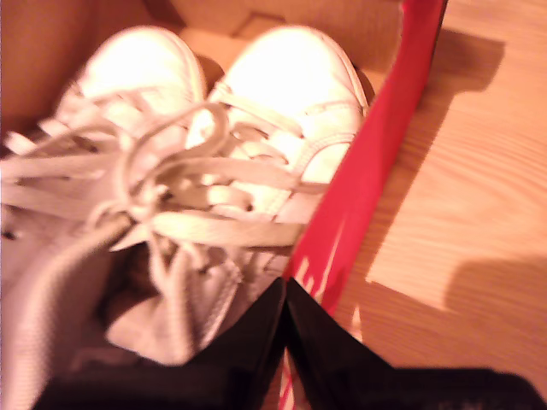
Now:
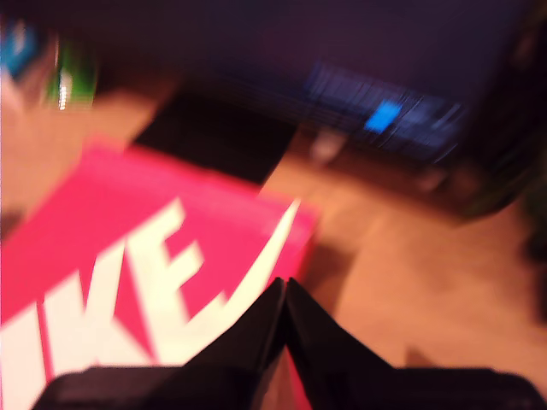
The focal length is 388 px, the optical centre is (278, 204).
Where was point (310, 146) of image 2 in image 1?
out of view
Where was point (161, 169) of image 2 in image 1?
out of view
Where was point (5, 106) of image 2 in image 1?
out of view
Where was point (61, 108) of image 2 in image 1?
out of view
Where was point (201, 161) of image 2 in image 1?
out of view
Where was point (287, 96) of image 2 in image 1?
out of view
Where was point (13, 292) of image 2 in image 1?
out of view
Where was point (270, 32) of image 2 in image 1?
out of view
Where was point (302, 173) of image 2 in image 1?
out of view
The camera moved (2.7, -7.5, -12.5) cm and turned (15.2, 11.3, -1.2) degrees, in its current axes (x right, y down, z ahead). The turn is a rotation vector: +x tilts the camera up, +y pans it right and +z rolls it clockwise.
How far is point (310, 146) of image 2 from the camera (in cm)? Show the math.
Same point in image 1: out of view, so can't triangulate
Depth ≈ 49.8 cm
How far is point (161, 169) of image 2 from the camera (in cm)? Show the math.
Same point in image 1: out of view, so can't triangulate
Depth ≈ 32.9 cm
